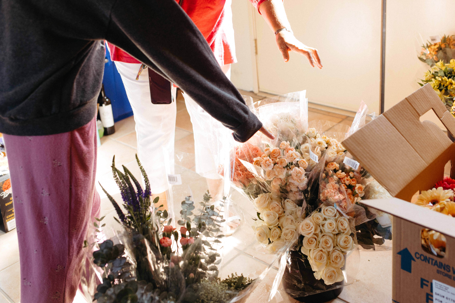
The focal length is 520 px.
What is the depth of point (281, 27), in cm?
183.2
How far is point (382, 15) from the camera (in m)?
2.842
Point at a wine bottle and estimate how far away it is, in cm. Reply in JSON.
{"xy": [106, 112], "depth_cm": 323.4}
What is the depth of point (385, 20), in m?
2.857
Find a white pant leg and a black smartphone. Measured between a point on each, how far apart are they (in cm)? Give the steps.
White pant leg: pixel (149, 125), depth ≈ 197.8 cm
Black smartphone: pixel (159, 88), depth ≈ 183.6 cm
Difference across the image ≈ 13.3 cm
Depth difference = 197.8 - 183.6 = 14.2 cm
Distance = √(difference across the image² + depth difference²) = √(13.3² + 14.2²) = 19.5 cm
